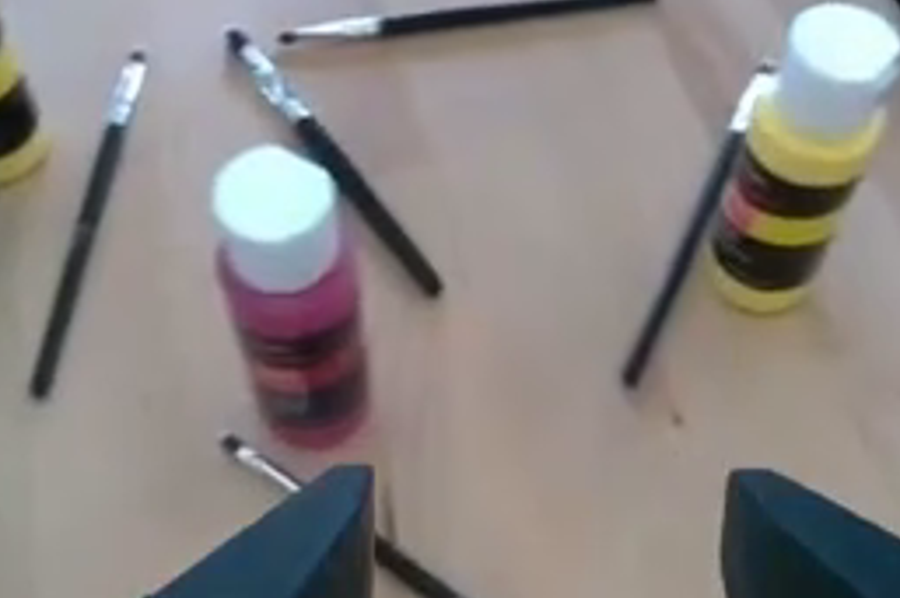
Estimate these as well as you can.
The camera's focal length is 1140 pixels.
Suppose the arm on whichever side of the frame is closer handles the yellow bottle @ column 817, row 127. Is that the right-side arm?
yes
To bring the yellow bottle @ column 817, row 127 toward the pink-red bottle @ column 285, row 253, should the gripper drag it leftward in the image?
yes
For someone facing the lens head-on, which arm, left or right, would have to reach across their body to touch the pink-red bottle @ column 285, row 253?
left
